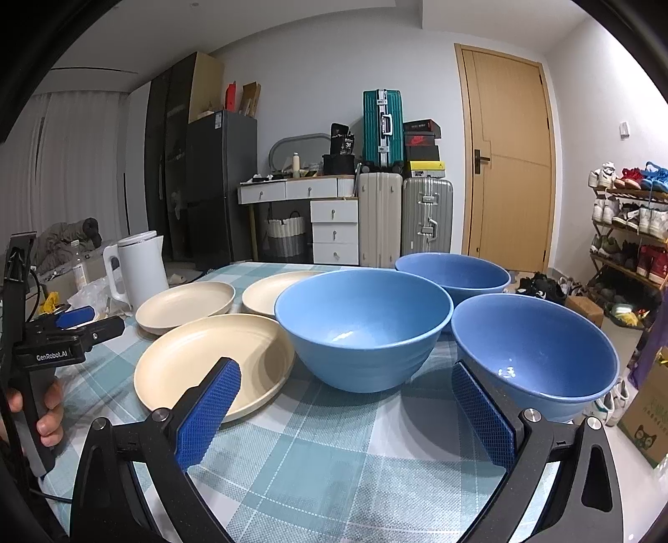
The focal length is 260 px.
Please tell me the depth of the point at [303, 368] as seen from the camera. Estimated at 0.27 metres.
For the log: distance between the point at [213, 310] and the point at [147, 212]? Around 2.80 metres.
Which of the two, the point at [267, 149] or the point at [213, 310], is further from the camera? The more distant is the point at [267, 149].
Is the camera closer to the point at [347, 408] than to the point at [147, 212]? Write 1 for yes and 0 for no. 1
Roughly how far is the point at [267, 149] from the point at [448, 221] in the actual scene? Around 1.76 metres.
If you measured from the camera, would the point at [448, 221] or the point at [228, 234] be closer? Closer: the point at [448, 221]
how far the point at [303, 368] from the point at [347, 408] About 0.08 metres apart.
